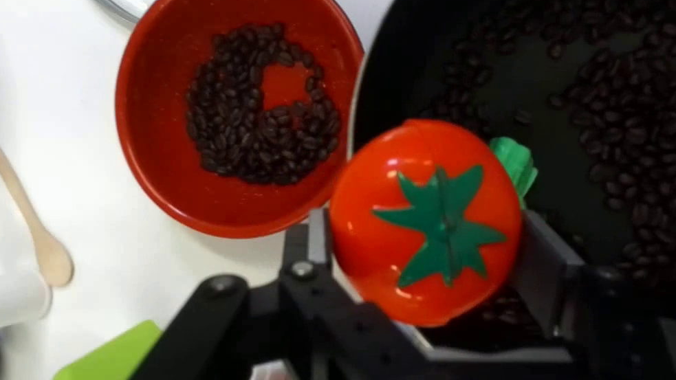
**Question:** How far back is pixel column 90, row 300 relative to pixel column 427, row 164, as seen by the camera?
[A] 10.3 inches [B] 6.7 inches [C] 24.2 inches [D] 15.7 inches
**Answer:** A

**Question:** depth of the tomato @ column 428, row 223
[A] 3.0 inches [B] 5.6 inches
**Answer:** B

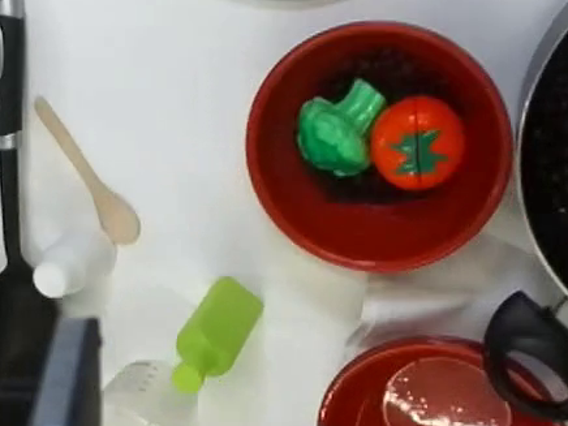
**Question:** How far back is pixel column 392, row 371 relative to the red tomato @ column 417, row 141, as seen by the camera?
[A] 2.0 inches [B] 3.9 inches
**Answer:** B

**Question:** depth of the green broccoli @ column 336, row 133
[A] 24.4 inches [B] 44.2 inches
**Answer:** A

